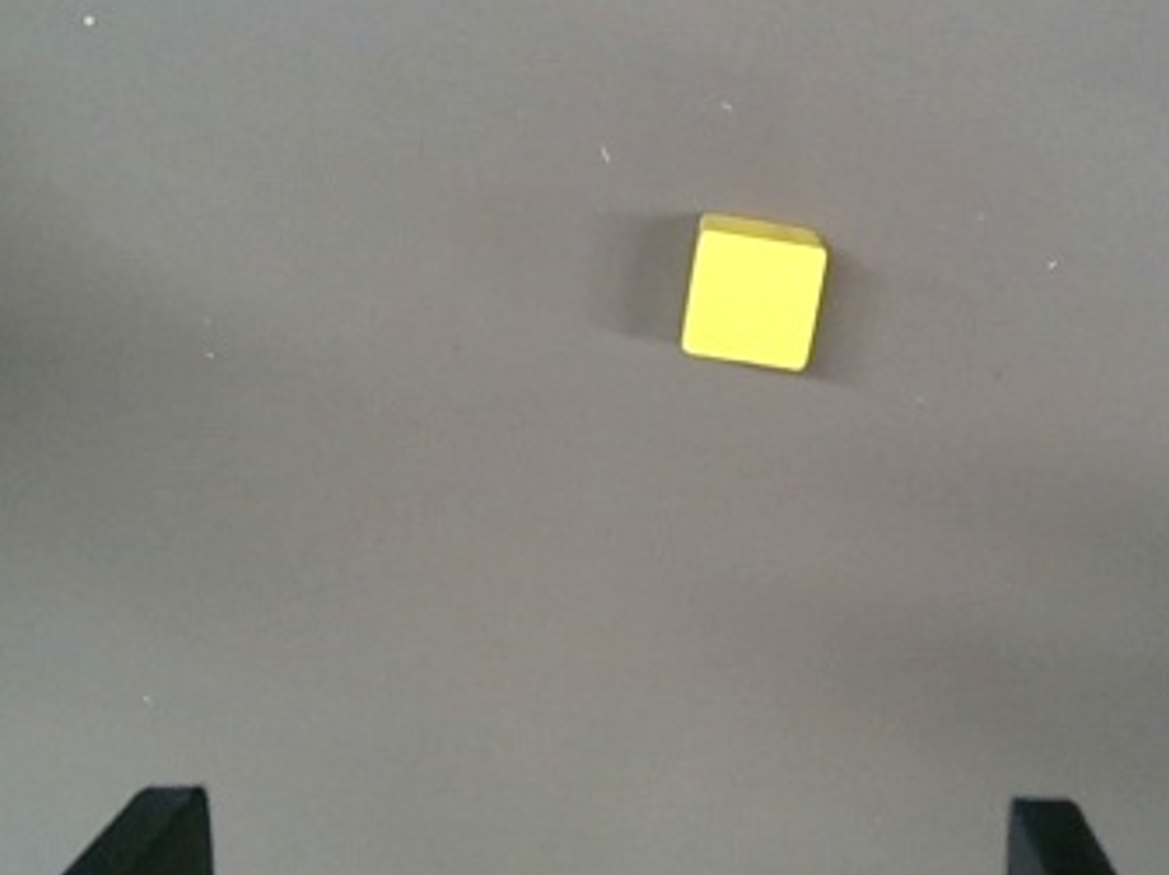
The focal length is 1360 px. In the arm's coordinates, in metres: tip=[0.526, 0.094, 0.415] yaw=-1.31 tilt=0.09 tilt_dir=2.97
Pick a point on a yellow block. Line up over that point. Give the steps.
Yellow block: at (761, 271)
Spot straight below the gripper: (710, 304)
Error right in the picture: about 0.020 m
Error up in the picture: about 0.013 m
Picture right, in the arm's axes = (cos(yaw), sin(yaw)) = (cos(-1.31), sin(-1.31)) = (0.258, -0.966)
Picture up, in the arm's axes = (-sin(yaw), cos(yaw)) = (0.966, 0.258)
Move = error right * picture right + error up * picture up = 0.020 * (0.258, -0.966) + 0.013 * (0.966, 0.258) = (0.018, -0.016) m
Goal = tip + move = (0.526, 0.094) + (0.018, -0.016) = (0.544, 0.078) m
Length of the move = sqrt(0.018^2 + (-0.016)^2) = 0.024 m
Lined up already (within 0.02 m)? 0.024 >= 0.02, so no
